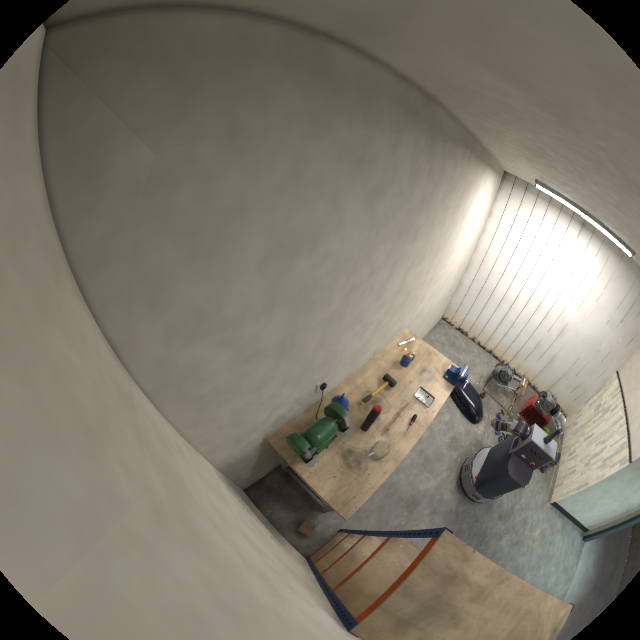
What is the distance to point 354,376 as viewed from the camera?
167.1 centimetres

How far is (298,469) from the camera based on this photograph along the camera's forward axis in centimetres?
115.8

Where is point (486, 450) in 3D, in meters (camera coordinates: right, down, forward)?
(1.708, 1.339, 1.854)

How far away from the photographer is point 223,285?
0.533 metres

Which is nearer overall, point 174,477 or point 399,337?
point 174,477

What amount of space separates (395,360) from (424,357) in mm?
279

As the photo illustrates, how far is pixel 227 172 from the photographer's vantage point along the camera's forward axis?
14.90 inches

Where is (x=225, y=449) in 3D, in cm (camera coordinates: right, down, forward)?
(-45.8, 62.8, 101.3)

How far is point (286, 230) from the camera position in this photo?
1.873ft

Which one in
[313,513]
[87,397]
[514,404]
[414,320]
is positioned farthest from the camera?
[514,404]

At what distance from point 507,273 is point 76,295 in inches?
151.27

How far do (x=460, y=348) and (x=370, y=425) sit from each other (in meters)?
2.730

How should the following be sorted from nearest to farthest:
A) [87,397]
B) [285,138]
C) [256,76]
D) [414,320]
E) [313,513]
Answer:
[87,397], [256,76], [285,138], [313,513], [414,320]

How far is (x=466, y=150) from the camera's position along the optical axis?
1.011 meters

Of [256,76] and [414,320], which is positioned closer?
[256,76]

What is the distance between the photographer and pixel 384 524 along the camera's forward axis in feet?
5.116

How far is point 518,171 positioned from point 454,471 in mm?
3095

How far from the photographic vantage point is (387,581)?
0.528 metres

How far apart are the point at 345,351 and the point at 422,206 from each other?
2.813ft

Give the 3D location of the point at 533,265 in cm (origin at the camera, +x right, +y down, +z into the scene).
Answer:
(278.8, -71.2, 228.5)

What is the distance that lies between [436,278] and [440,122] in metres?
1.441

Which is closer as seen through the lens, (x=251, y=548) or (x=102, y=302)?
(x=102, y=302)

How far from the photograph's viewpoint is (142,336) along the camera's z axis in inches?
17.14
